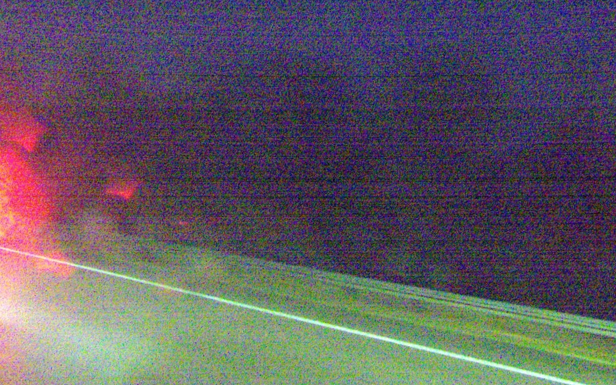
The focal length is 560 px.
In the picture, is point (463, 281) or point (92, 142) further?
point (92, 142)

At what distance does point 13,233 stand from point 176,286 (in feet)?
41.0

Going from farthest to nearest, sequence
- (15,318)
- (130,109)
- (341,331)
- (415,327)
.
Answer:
(130,109) > (415,327) > (341,331) > (15,318)

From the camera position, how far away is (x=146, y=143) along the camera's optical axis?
103 ft

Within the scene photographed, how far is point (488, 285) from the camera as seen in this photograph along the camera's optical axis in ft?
59.0

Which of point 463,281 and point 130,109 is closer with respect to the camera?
point 463,281

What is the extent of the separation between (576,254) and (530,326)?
23.2ft

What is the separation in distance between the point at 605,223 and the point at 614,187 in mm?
1108

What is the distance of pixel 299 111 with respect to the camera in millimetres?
26503

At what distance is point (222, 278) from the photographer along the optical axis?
16.0m

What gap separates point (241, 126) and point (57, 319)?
61.0ft

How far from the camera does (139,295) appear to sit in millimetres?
10926

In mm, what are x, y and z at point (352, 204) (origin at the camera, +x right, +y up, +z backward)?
(1875, -522, -23337)

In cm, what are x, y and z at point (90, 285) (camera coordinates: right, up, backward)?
(-427, -177, -1111)

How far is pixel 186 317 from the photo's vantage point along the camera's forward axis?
905cm

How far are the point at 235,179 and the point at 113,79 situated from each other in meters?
11.0

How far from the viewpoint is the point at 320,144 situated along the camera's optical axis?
25643mm

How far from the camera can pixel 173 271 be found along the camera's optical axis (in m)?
17.0

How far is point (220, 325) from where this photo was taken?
28.7 feet

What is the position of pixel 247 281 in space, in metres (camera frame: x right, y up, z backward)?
(-1.69, -2.42, -15.73)

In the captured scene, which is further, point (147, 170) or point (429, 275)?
point (147, 170)

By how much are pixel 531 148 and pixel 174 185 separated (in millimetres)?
14598

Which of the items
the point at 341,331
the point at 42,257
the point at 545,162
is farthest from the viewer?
the point at 545,162
